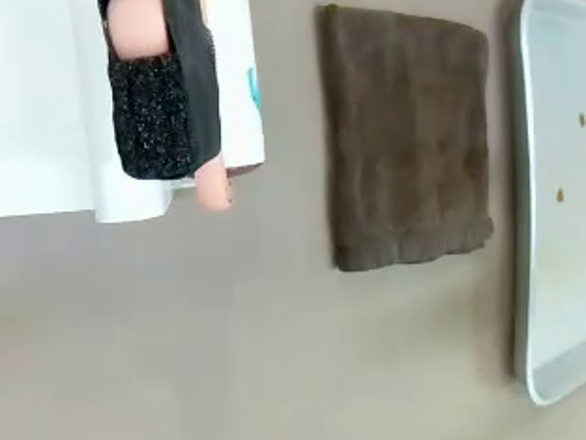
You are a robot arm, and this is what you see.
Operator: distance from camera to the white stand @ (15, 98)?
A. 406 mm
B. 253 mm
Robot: B
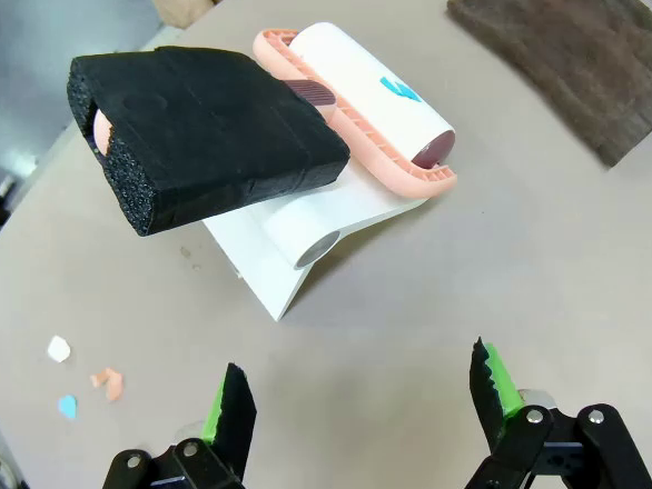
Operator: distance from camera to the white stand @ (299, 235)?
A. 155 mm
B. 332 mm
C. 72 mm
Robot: A
